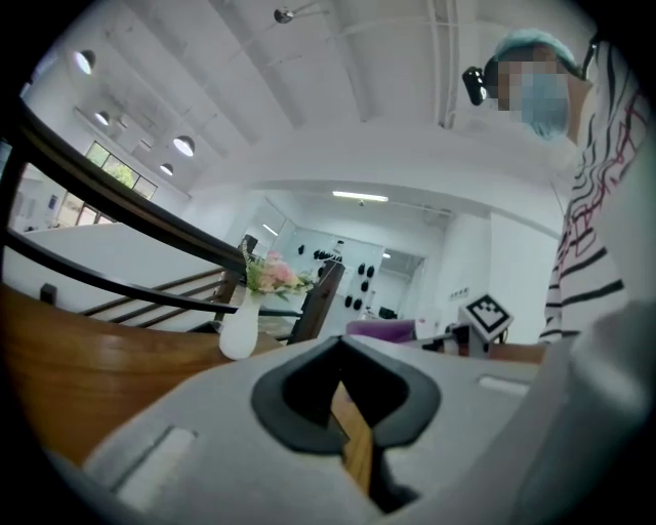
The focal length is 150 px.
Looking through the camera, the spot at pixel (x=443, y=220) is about 3.25 m away.
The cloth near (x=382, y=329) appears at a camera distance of 0.22 m.
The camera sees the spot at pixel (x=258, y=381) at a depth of 0.05 m.
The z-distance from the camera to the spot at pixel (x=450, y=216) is 3.05 m.
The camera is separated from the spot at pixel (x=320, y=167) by 2.14 m.
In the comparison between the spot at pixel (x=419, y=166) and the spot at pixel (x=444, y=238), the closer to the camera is the spot at pixel (x=419, y=166).
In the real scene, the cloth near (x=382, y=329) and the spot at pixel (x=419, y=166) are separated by 2.19 m, point to point.
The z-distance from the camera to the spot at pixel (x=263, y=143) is 3.11 m.
